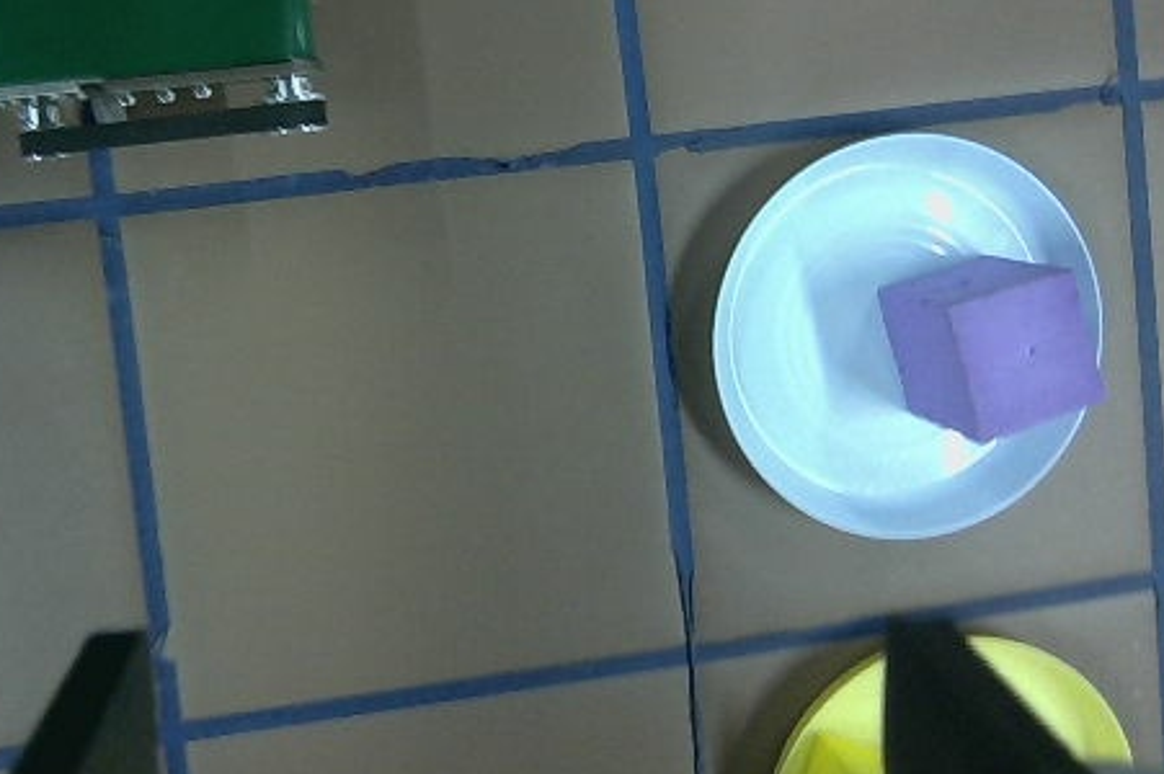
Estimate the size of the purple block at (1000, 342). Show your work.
Actual size ≈ 7.8 cm
Endpoints: (903, 375), (1081, 315)
Size in the image = sqrt((1081 - 903)^2 + (375 - 315)^2) = 188 px
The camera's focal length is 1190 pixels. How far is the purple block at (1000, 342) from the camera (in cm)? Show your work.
Depth = focal length * actual size / size in the image = 1190 * 7.8 / 188 = 49.4 cm
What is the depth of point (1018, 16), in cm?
55.5
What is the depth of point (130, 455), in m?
0.530
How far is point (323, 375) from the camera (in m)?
0.536
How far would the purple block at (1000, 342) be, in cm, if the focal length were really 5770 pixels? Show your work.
Depth = focal length * actual size / size in the image = 5770 * 7.8 / 188 = 239.4 cm
